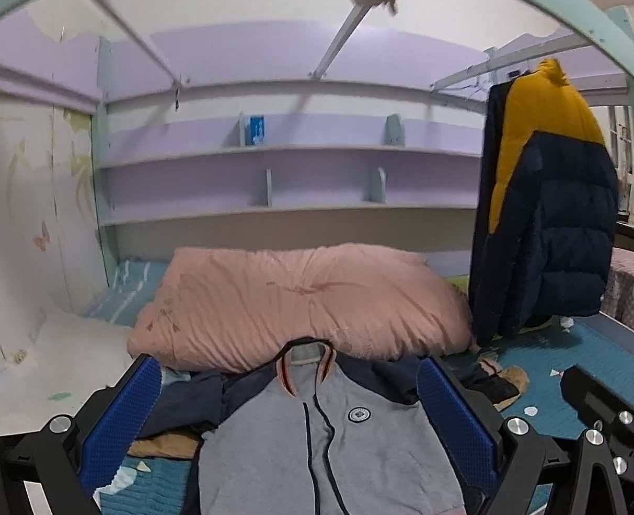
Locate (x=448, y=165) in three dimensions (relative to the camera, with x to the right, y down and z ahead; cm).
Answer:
(62.1, -42.9, 137.1)

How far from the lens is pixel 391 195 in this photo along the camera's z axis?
1.37 m

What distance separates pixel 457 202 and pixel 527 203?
0.84m

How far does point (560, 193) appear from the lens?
678 mm

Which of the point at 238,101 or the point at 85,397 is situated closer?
the point at 85,397

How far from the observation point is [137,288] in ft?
3.62

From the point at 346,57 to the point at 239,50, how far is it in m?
0.46

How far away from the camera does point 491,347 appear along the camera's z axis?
2.983 feet

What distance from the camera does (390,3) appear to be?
0.46m

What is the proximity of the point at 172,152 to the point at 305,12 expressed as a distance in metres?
0.86

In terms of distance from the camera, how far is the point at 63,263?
33.68 inches

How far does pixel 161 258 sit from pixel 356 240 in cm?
85.7

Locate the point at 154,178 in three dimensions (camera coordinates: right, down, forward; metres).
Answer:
(-0.667, -0.336, 1.186)

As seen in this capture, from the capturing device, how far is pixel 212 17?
1044 millimetres

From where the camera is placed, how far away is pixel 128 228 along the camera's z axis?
1.23 m

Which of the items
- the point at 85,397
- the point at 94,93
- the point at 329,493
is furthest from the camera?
the point at 94,93

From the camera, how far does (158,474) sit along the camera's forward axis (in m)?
0.45

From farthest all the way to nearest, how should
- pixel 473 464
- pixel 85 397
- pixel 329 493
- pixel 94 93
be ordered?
1. pixel 94 93
2. pixel 85 397
3. pixel 329 493
4. pixel 473 464

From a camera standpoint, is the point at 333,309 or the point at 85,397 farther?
the point at 333,309

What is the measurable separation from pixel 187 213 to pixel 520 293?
45.50 inches

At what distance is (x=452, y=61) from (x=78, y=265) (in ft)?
6.25

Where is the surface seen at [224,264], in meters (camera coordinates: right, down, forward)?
(-0.287, 0.022, 0.968)

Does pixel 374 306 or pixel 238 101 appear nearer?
pixel 374 306
